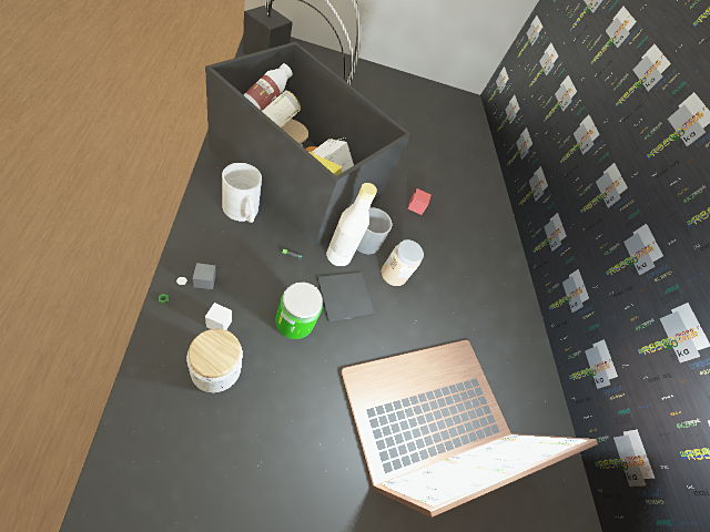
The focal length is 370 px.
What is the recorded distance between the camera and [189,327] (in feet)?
2.30

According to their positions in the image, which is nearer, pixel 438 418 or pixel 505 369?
pixel 438 418

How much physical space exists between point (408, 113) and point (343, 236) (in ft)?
2.36

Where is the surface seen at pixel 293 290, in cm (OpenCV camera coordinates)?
(-11.3, 4.6, 68.5)

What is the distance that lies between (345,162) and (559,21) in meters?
0.81

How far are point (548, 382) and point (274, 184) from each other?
0.78m

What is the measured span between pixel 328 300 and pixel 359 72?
3.082ft

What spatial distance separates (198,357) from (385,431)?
36.0 centimetres

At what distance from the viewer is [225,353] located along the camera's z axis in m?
0.60

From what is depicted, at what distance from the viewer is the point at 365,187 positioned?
70.0cm

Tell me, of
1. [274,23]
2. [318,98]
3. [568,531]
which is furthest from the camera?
[274,23]

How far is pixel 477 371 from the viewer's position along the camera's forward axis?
0.81 metres

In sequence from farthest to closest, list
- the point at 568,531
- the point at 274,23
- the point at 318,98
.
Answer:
1. the point at 274,23
2. the point at 318,98
3. the point at 568,531

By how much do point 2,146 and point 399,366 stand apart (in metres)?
2.12

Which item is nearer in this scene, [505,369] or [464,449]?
[464,449]

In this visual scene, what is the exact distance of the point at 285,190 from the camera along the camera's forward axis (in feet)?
2.72

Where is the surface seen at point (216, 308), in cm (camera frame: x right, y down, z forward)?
(-25.4, 7.9, 68.6)

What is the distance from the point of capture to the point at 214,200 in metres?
0.87

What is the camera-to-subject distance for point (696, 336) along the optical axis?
62.3 centimetres

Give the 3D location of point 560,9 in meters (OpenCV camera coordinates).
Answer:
(0.612, -0.764, 1.109)

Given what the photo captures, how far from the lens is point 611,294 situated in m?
0.79

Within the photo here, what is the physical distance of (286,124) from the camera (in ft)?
3.07
